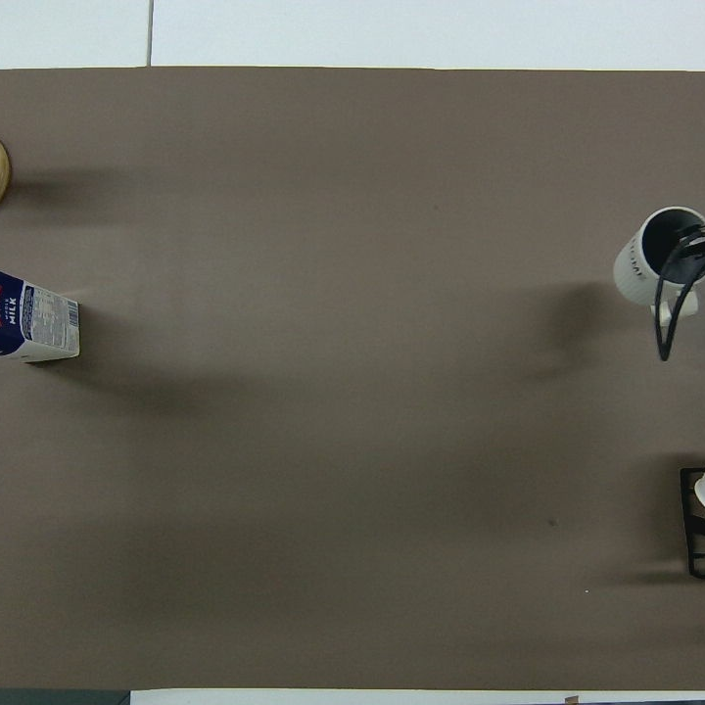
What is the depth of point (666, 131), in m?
0.89
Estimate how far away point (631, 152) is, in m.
0.89
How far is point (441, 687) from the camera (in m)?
0.81
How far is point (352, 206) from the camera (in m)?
0.88
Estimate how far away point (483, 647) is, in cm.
81.7
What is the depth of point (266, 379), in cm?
84.9
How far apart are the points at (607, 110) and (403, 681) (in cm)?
77.1
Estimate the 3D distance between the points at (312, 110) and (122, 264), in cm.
32.0
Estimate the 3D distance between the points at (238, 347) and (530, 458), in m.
0.40
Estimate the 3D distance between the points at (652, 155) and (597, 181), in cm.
8.1
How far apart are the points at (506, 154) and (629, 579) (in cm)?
56.3
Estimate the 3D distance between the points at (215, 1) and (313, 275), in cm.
40.6
